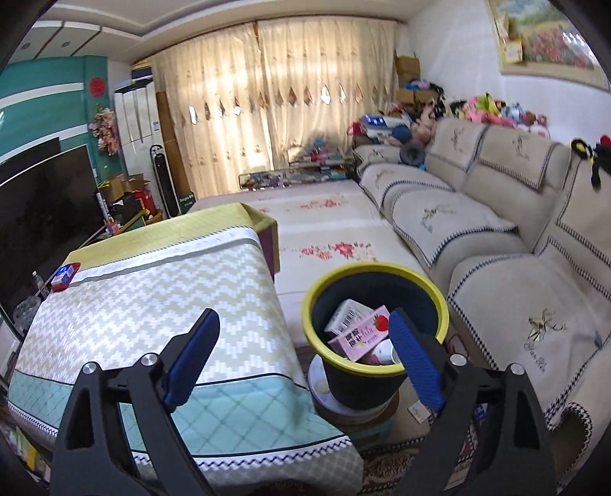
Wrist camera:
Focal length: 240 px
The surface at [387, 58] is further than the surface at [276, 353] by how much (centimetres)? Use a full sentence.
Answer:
The camera's distance to the surface at [387, 58] is greater than its distance to the surface at [276, 353] by 174.1 cm.
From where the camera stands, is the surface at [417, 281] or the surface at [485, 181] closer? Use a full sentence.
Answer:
Comparing how far the surface at [417, 281] and the surface at [485, 181] are from the camera, the nearer is the surface at [417, 281].
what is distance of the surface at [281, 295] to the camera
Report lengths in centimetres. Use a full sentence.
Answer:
Seen from the camera, the surface at [281, 295] lies at a depth of 107.3 cm.
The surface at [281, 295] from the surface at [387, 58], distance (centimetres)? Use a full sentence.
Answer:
Measured point to point, the surface at [281, 295] and the surface at [387, 58] are 292.0 cm apart.
